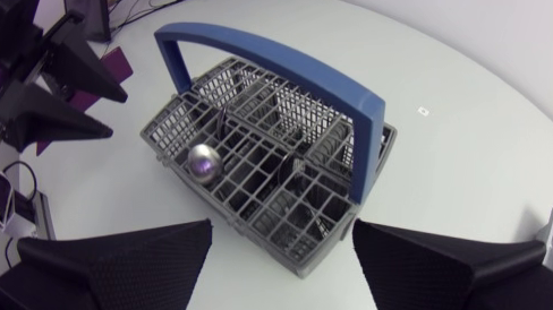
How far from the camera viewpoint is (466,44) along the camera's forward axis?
0.442 meters

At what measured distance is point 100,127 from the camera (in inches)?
5.97

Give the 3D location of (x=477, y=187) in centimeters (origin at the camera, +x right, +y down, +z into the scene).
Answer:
(28.9, 4.5, 28.6)

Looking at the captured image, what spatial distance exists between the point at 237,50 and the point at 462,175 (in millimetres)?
343

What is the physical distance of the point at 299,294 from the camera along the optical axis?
0.830 feet

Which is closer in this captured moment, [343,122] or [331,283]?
[343,122]

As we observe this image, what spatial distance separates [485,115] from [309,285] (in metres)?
0.416

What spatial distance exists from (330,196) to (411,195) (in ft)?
0.583

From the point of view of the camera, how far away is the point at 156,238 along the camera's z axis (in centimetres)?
6.5

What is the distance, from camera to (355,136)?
5.13 inches

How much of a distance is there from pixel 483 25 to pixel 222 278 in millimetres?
678

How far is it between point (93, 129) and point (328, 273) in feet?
0.871

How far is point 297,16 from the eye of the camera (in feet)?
1.903

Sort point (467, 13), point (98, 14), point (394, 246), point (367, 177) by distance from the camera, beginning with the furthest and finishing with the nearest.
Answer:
point (98, 14) > point (467, 13) > point (367, 177) > point (394, 246)

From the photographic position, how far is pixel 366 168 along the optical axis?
0.470 ft

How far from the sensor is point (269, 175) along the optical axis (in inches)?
8.00

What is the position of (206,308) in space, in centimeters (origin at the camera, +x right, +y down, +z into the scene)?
(-8.2, 17.7, 25.3)

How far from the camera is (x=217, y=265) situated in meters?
0.282

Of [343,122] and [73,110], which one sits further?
[343,122]

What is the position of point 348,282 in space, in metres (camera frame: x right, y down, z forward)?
(0.079, 0.142, 0.253)

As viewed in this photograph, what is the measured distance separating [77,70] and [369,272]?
243mm

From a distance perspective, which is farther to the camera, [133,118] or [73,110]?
[133,118]

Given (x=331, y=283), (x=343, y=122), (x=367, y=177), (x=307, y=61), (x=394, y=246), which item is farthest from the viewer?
(x=331, y=283)
